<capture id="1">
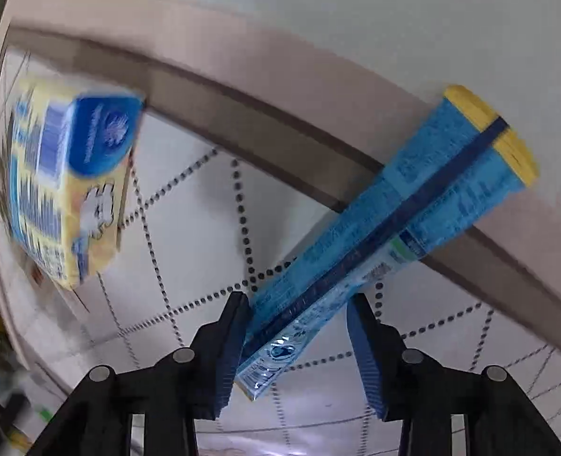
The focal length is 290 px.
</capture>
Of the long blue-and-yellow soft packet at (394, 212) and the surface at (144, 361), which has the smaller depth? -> long blue-and-yellow soft packet at (394, 212)
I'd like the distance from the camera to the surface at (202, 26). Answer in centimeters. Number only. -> 10.2
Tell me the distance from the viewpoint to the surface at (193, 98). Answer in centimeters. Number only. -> 11.5
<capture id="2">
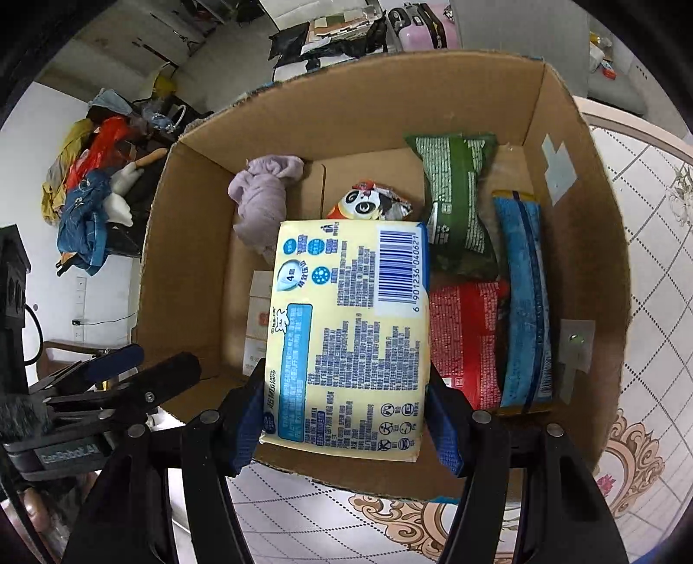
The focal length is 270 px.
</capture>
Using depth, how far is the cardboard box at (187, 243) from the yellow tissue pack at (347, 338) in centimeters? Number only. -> 22.5
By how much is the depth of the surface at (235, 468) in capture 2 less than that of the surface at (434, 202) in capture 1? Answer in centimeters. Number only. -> 2.6
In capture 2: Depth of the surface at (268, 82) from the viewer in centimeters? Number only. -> 136.6
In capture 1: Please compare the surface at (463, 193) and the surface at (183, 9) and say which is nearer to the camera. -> surface at (463, 193)
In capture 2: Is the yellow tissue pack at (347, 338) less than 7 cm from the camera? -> no
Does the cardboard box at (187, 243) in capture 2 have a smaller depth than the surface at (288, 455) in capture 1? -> no
